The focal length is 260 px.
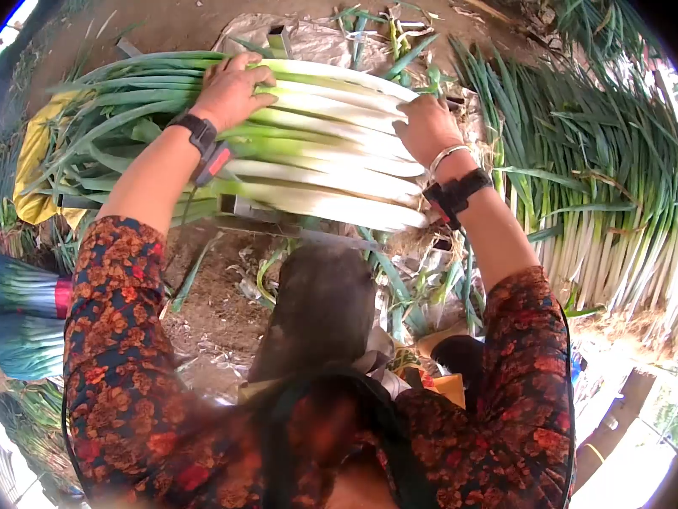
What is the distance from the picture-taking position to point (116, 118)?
9.54 inches

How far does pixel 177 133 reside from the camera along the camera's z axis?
0.222m

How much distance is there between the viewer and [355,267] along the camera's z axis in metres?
0.285

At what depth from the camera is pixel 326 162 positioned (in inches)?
14.91

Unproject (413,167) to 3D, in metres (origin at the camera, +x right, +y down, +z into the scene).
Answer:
(0.124, -0.143, 0.402)

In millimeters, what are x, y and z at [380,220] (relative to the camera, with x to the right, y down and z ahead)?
(68, -55, 420)

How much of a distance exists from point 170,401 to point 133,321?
66mm

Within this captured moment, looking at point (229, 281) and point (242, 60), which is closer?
point (242, 60)

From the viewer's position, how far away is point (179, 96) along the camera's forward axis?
0.278 meters

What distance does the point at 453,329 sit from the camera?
2.429 ft

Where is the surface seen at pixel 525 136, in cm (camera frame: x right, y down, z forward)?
(62.9, -39.7, 64.0)

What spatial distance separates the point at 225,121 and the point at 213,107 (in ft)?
0.081

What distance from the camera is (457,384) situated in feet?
1.569

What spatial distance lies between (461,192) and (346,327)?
203 mm

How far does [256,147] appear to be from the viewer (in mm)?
349

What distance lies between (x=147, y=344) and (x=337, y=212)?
1.053 ft

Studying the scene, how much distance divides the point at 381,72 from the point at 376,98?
456mm

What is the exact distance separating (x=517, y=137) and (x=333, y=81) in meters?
0.672

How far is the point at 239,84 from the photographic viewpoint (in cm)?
26.3
